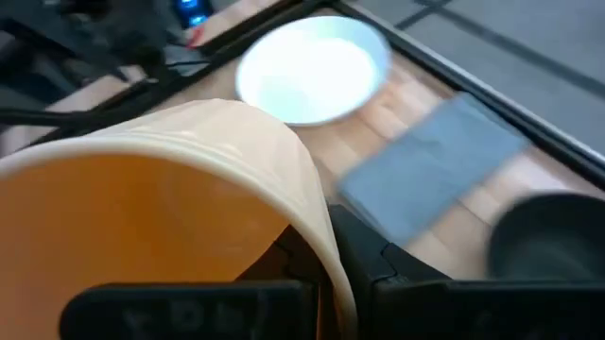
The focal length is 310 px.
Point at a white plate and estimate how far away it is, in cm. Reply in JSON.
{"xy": [314, 69], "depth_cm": 55.2}
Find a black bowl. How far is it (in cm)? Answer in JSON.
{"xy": [546, 242], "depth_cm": 30.9}
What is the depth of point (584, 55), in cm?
153.2
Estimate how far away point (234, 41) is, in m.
0.621
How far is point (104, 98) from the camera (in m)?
0.622
